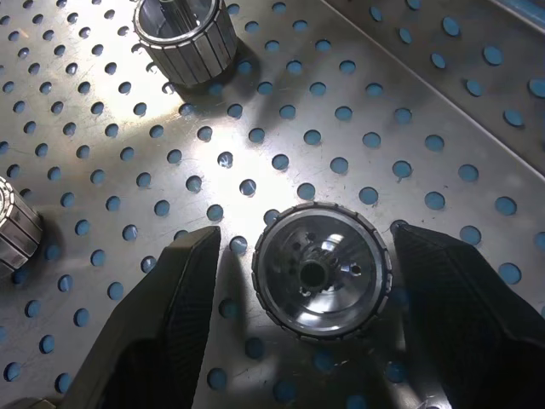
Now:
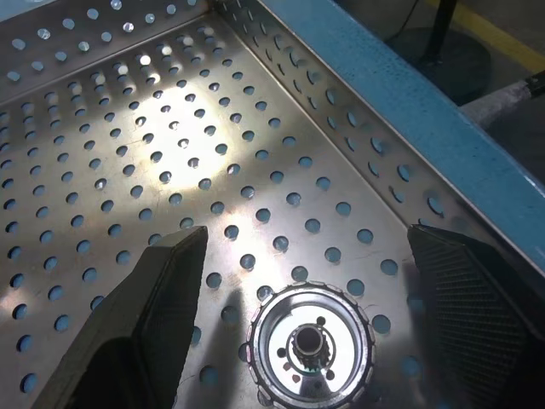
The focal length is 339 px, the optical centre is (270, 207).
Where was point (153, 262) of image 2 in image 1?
on the gripper
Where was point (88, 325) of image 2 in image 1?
on the gripper
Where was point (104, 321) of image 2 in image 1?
on the gripper
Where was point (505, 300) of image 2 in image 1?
on the gripper
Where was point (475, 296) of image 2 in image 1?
on the gripper
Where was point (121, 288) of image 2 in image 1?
on the gripper
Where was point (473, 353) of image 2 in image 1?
on the gripper
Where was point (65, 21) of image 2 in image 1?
out of view
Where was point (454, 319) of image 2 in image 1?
on the gripper
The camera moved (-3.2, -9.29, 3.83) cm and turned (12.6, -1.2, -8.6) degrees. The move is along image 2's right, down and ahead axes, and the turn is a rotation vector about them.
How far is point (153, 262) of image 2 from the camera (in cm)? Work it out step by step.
Same point in image 1: it moves with the camera, so can't triangulate
Depth ≈ 7.6 cm
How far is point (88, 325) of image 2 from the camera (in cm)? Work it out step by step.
Same point in image 1: it moves with the camera, so can't triangulate
Depth ≈ 6.2 cm
